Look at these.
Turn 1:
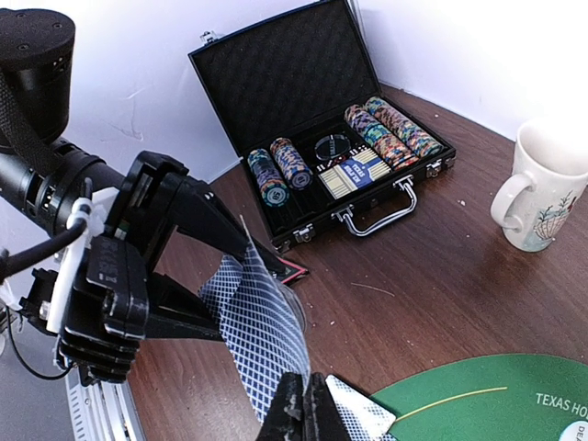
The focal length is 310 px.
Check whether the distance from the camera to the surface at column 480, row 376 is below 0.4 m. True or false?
true
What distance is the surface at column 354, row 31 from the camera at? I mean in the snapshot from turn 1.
~0.492 m
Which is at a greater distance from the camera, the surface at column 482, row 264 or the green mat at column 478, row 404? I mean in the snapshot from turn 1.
the surface at column 482, row 264
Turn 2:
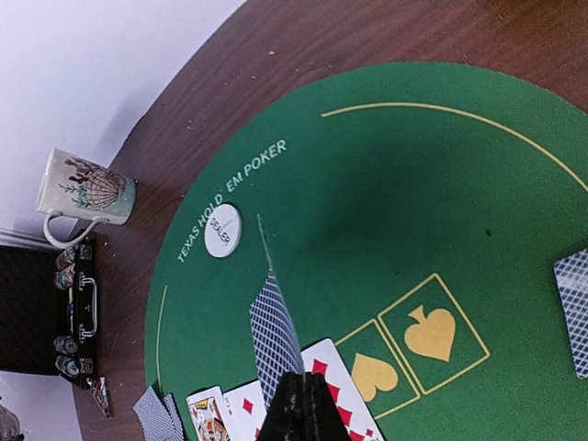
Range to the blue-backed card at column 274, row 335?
~0.124 m
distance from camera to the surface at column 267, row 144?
~0.260 m
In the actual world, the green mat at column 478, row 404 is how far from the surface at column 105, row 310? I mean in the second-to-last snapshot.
~0.320 m
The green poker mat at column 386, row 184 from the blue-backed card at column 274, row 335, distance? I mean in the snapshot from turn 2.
~0.114 m
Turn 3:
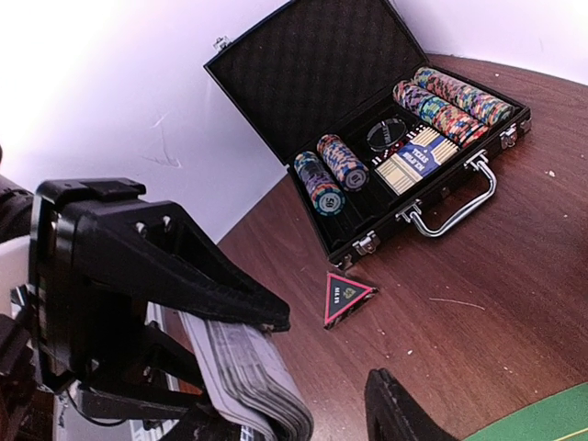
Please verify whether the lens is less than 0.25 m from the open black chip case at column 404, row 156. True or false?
false
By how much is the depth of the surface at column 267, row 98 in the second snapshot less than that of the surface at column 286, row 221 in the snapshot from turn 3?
0.185 m
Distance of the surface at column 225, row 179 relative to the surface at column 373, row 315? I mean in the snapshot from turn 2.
~0.182 m
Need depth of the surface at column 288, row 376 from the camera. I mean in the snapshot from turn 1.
~0.086 m
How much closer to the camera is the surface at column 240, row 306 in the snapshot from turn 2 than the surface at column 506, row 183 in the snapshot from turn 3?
0.045 m
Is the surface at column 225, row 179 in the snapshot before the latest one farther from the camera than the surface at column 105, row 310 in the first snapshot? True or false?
true
